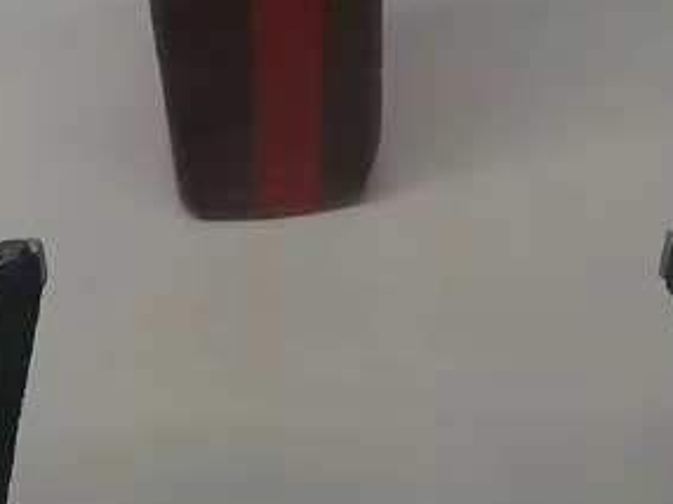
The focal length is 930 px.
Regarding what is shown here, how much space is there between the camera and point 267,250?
0.217 meters

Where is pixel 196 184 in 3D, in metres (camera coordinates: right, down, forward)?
(-0.032, -0.015, 0.208)

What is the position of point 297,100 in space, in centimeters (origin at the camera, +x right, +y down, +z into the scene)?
(-0.9, -3.3, 19.8)

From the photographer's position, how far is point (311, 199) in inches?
8.46

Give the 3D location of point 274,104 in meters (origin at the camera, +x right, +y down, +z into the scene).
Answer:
(-0.014, -0.032, 0.198)

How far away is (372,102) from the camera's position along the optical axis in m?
0.205

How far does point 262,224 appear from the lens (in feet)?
0.730

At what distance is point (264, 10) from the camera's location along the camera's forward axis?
185 mm

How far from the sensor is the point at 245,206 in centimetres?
21.3

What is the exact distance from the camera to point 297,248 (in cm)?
21.8

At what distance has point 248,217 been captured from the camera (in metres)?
0.218

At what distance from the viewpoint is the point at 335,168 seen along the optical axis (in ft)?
0.692
